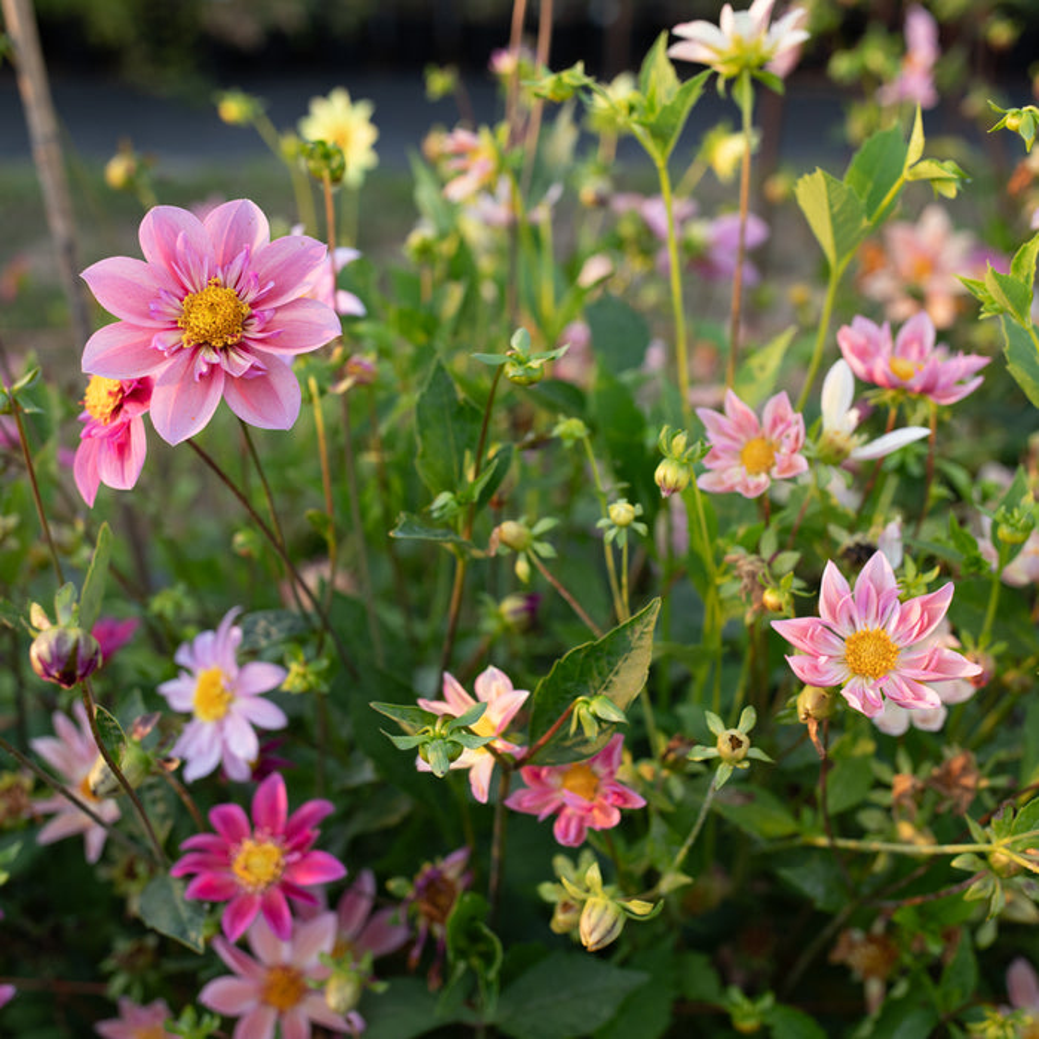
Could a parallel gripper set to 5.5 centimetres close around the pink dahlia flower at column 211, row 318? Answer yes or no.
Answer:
No.
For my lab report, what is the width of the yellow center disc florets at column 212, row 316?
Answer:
About 2.2 centimetres, judging by the image.
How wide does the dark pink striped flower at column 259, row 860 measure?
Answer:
Around 7.0 centimetres across.
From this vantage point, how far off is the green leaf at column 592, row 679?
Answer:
That's 58.0 centimetres.
